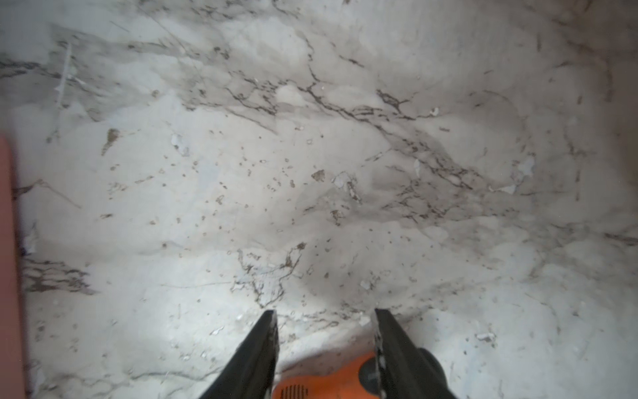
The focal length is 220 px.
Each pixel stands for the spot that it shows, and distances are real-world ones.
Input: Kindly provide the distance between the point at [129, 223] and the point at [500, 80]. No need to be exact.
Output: 202 mm.
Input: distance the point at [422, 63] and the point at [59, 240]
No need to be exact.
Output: 199 mm.
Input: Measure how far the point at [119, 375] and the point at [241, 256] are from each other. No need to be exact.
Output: 84 mm.
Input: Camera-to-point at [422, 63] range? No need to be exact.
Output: 115 mm.
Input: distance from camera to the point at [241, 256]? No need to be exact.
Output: 114 mm.
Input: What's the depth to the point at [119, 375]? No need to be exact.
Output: 114 mm.
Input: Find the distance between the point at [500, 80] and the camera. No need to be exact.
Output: 117 mm.
